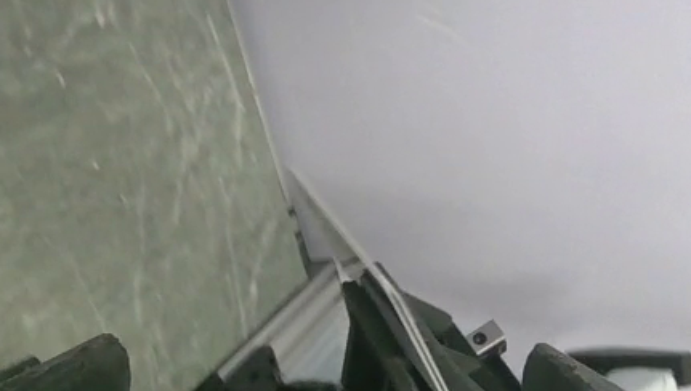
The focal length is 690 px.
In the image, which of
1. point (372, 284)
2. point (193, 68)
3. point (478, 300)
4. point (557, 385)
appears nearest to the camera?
point (557, 385)

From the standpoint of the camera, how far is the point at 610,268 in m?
0.730

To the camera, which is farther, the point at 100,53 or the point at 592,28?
the point at 592,28

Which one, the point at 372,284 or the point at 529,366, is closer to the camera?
the point at 529,366

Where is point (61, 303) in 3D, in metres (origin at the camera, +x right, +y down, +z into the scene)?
(-0.205, 0.078, 0.495)

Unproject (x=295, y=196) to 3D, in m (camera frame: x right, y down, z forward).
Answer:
(-0.060, 0.002, 0.843)

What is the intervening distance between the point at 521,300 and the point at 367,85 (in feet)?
0.974

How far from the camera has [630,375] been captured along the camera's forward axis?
1.772 feet

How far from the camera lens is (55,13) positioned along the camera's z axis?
0.536 m

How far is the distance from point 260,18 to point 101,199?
1.112 feet

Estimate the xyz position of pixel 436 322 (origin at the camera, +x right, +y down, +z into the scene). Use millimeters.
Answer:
(37, 51, 275)

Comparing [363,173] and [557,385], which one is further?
[363,173]

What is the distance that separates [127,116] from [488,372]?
0.417 metres

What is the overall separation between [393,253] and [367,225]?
46mm

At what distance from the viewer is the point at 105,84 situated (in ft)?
1.868

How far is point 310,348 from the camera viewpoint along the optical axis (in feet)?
2.586

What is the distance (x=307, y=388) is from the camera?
1.858ft

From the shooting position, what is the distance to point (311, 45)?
0.786m

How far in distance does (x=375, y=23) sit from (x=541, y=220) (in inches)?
10.74

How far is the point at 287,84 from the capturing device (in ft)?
2.669

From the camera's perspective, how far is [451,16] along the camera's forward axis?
71.5 centimetres

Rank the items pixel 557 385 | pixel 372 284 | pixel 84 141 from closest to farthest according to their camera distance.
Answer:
pixel 557 385 → pixel 372 284 → pixel 84 141

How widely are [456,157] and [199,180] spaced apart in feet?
0.909
